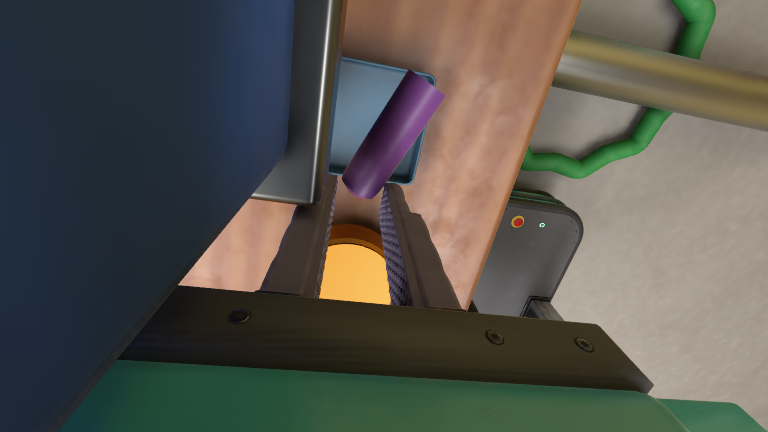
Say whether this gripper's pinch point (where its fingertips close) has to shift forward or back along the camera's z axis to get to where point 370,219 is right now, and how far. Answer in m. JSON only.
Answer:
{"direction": "forward", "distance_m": 0.242}

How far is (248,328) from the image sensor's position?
65mm

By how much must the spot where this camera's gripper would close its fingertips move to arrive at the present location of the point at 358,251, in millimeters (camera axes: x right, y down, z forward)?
(-15, 57, 181)

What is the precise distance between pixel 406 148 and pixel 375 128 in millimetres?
21

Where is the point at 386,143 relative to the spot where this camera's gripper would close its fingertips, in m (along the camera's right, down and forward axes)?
(0.018, -0.028, -0.028)

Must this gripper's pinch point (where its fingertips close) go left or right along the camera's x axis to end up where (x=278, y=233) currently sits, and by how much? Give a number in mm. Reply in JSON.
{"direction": "left", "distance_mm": 133}

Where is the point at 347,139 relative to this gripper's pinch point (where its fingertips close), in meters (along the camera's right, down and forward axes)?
(-0.029, -0.081, 0.184)

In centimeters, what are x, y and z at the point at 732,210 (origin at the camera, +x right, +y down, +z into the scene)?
(168.2, -2.7, 152.8)

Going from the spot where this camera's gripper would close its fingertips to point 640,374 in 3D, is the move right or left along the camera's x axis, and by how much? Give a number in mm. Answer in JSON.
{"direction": "right", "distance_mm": 76}

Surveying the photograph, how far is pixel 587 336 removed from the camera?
8.3 centimetres

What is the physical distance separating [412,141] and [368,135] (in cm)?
2.6

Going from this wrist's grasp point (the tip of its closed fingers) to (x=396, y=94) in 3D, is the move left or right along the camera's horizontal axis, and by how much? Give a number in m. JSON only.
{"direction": "right", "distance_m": 0.023}

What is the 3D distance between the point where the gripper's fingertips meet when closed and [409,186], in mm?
232

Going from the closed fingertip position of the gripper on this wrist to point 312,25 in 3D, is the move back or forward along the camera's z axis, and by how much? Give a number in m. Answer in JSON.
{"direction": "back", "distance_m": 0.101}

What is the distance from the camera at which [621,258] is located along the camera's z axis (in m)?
1.604

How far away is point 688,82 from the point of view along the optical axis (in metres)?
1.034

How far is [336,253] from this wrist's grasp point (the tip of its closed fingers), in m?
0.194

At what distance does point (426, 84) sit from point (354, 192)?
0.239ft

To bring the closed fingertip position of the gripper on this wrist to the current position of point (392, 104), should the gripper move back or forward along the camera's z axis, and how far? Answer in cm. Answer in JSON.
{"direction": "back", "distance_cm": 3.1}

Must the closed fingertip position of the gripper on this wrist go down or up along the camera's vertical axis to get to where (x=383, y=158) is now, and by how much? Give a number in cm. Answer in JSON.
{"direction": "up", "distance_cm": 2.0}
